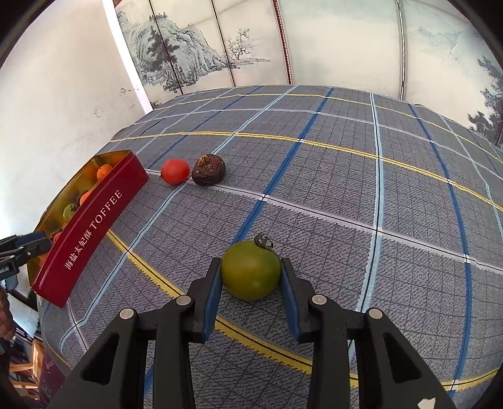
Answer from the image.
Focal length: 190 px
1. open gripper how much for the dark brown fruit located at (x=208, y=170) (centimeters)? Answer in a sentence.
In reality, the dark brown fruit located at (x=208, y=170) is 3.5cm wide.
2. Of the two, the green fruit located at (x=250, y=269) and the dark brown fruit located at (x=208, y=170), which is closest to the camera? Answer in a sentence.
Of the green fruit located at (x=250, y=269) and the dark brown fruit located at (x=208, y=170), the camera is closer to the green fruit.
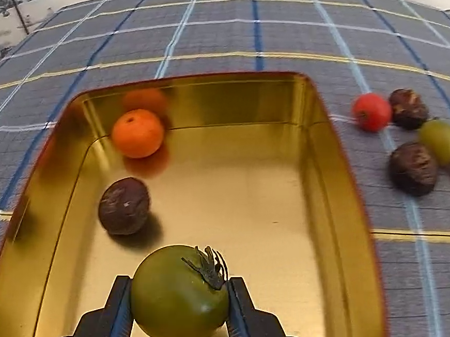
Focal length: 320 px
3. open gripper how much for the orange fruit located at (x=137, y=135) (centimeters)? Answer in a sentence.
In reality, the orange fruit located at (x=137, y=135) is 3.7cm wide.
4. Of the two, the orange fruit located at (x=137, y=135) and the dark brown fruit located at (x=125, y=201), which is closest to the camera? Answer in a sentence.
Of the orange fruit located at (x=137, y=135) and the dark brown fruit located at (x=125, y=201), the camera is closer to the dark brown fruit.
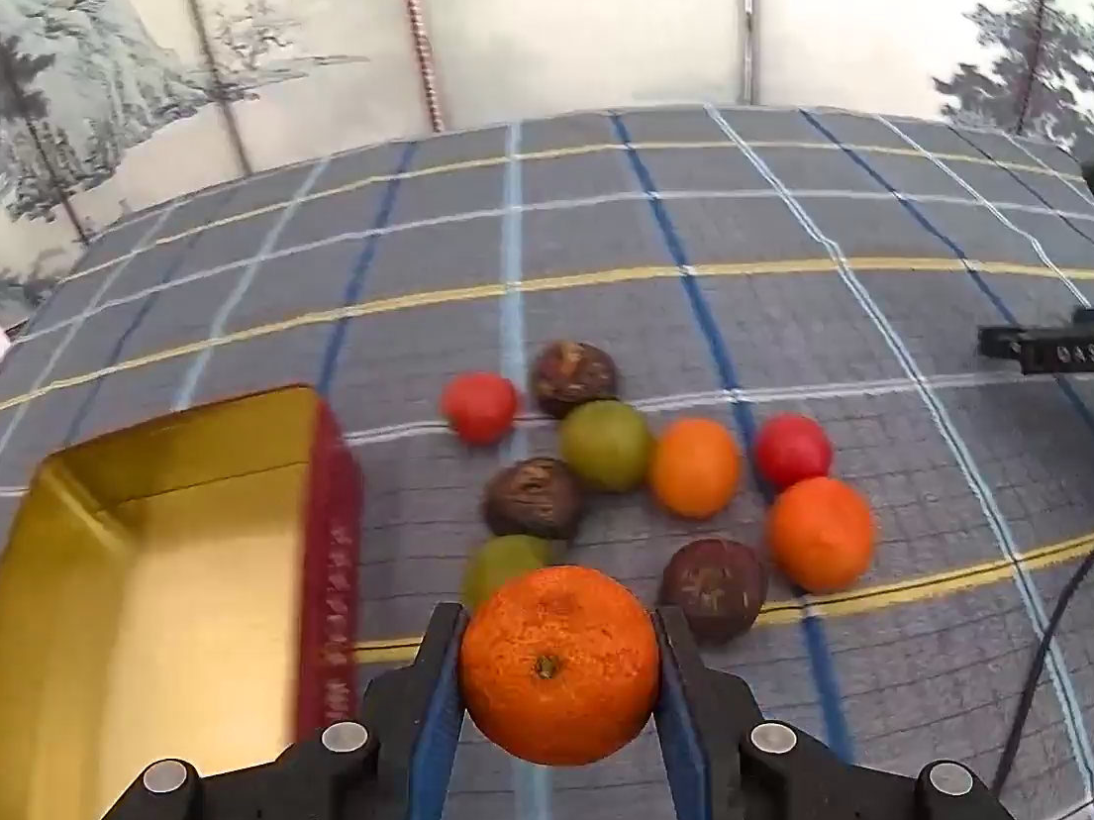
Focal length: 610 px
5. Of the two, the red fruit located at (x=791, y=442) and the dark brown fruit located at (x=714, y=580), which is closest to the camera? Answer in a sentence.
Of the red fruit located at (x=791, y=442) and the dark brown fruit located at (x=714, y=580), the camera is closer to the dark brown fruit.
